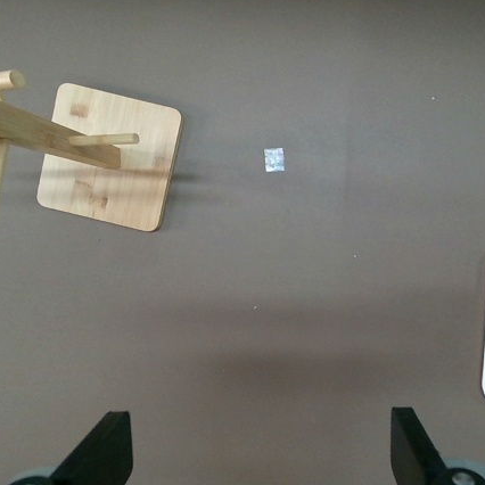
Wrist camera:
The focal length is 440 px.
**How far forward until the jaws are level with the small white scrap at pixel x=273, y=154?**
419 mm.

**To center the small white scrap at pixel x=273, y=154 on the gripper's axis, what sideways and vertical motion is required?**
13 mm to the left, then 153 mm up.

